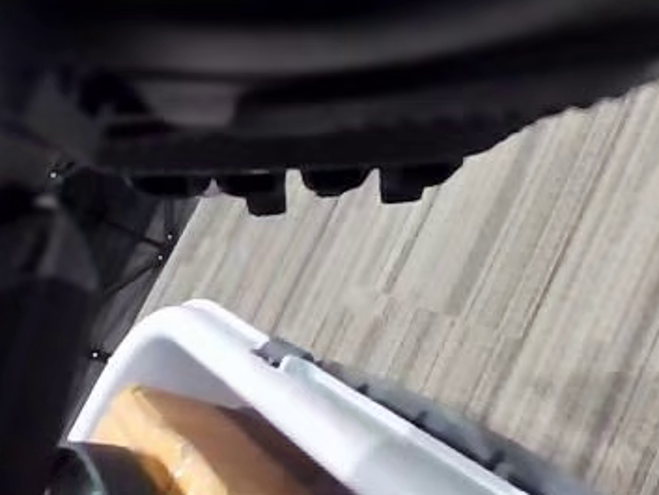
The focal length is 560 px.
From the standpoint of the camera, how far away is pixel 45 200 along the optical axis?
62mm

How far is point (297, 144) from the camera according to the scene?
67 millimetres

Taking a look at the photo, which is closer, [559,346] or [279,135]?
[279,135]

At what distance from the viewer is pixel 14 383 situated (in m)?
0.061

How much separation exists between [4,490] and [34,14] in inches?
2.25

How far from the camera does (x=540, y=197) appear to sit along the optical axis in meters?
0.799

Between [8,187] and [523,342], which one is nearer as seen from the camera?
[8,187]

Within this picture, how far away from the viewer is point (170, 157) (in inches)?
2.64

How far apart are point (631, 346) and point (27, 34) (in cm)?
70.5

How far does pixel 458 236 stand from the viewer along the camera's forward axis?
0.859 m

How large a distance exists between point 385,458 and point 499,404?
58.0 cm

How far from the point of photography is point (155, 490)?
0.640ft

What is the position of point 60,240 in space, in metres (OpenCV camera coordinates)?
(-0.032, -0.001, 0.064)

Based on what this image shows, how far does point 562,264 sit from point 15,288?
0.749 m

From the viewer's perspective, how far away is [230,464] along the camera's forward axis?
21.8 cm

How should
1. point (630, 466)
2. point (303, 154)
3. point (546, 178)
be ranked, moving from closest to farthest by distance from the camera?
point (303, 154), point (630, 466), point (546, 178)

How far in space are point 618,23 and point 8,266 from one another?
0.065 m

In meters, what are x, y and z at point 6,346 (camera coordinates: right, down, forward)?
(-0.037, 0.011, 0.059)

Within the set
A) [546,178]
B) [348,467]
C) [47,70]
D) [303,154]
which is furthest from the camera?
[546,178]

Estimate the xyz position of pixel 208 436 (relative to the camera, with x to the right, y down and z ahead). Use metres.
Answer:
(-0.052, 0.082, 0.233)

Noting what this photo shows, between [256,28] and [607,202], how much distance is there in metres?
0.764

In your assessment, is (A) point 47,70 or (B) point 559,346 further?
(B) point 559,346

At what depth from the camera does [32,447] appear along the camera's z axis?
0.068m
